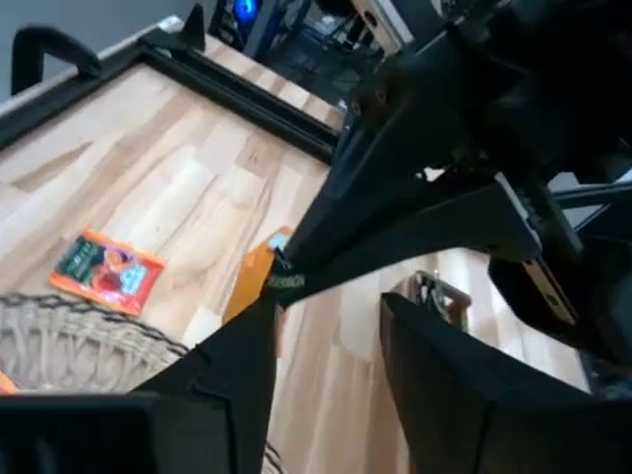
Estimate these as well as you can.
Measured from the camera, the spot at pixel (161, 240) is 40 cm away.
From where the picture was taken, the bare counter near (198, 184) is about 48 cm away.
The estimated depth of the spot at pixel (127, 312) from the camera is 33 cm.
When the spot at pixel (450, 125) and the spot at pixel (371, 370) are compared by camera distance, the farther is the spot at pixel (371, 370).
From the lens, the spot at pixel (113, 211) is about 40 cm away.
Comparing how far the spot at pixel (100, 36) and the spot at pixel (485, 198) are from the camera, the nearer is the spot at pixel (485, 198).
